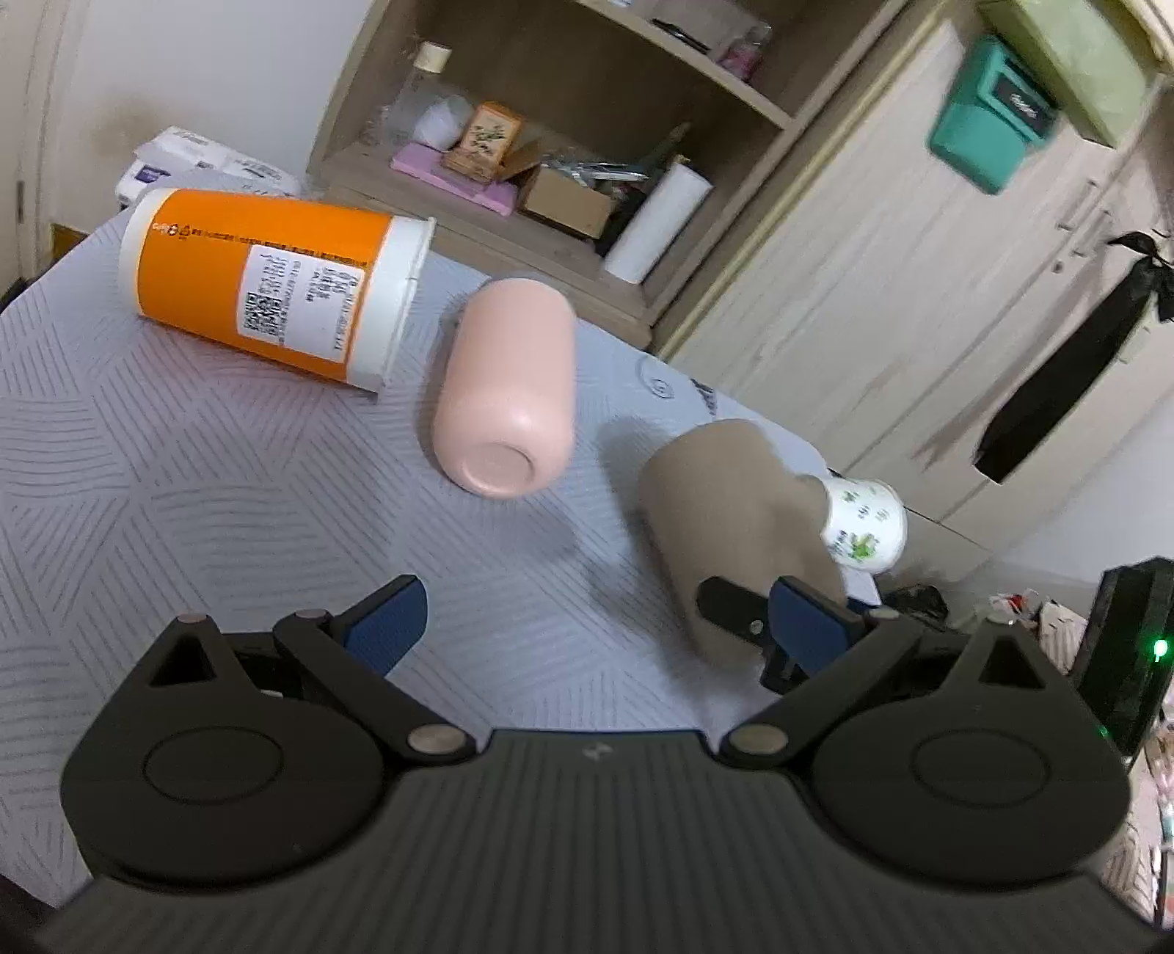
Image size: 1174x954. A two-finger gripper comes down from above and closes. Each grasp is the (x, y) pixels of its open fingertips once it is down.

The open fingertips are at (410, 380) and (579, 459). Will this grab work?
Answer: Yes

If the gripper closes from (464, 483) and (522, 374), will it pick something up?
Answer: No

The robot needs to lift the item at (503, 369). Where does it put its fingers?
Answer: [[411, 357], [577, 396]]

